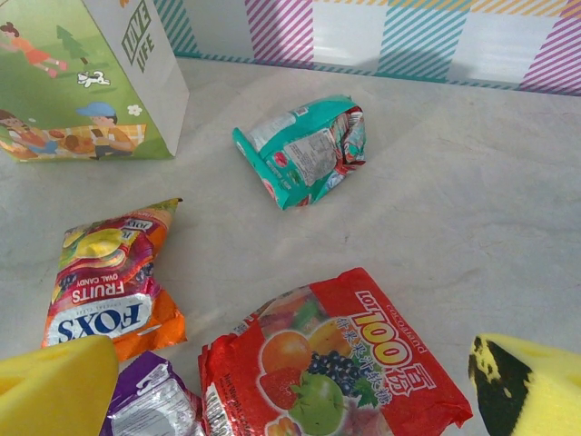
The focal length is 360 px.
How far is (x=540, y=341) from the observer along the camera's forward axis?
29.6cm

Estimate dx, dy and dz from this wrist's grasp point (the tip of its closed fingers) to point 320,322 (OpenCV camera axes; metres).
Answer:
(0.024, 0.041, 0.170)

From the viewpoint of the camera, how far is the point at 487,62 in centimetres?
42.7

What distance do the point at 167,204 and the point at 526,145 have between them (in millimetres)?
391

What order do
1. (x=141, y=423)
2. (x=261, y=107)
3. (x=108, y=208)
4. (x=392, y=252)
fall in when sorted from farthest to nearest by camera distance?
(x=261, y=107) → (x=108, y=208) → (x=392, y=252) → (x=141, y=423)

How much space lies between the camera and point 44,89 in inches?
12.80

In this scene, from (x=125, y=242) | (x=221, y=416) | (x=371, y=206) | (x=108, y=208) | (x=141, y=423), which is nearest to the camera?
(x=221, y=416)

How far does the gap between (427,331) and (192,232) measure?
24.6cm

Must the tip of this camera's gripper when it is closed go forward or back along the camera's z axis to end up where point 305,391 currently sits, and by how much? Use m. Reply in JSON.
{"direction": "forward", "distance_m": 0.138}

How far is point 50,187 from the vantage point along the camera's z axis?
42.2 cm

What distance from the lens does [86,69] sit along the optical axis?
312 millimetres

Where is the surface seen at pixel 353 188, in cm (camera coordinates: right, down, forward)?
(7.2, -3.3, 38.3)

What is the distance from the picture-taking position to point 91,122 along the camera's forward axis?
36.3cm

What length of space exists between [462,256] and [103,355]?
32.7 centimetres

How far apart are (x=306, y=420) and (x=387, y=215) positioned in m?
0.213

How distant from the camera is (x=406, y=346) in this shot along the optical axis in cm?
25.0

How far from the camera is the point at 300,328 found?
261 mm

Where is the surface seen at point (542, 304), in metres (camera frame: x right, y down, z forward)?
(0.225, 0.075, 0.310)

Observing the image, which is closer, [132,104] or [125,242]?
[125,242]

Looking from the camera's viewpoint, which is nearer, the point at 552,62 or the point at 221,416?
the point at 221,416

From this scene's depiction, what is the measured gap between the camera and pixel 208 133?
0.441 metres

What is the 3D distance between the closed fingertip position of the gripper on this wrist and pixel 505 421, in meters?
0.050

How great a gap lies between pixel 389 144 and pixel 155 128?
26.0cm

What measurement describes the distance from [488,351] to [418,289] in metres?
0.254

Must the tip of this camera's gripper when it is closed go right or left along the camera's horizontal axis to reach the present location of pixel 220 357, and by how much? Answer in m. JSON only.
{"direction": "left", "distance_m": 0.050}

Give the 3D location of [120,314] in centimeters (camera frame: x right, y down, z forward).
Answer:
(-14.1, 8.1, 30.2)

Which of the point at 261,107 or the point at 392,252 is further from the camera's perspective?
the point at 261,107
